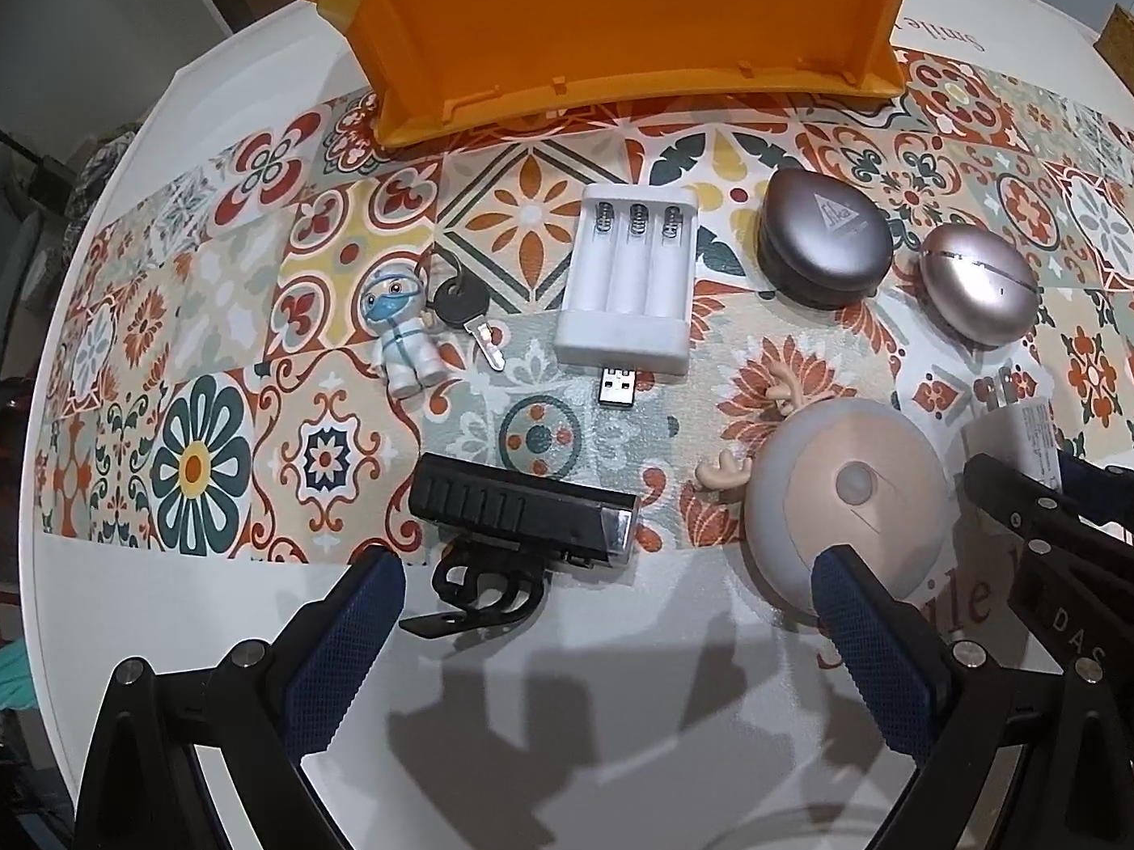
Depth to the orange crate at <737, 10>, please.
16.8 cm.
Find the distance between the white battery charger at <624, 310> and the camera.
18.0 cm.
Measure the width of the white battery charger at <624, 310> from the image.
4.7 cm.
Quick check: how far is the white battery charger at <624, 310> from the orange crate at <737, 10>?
15.5 cm.
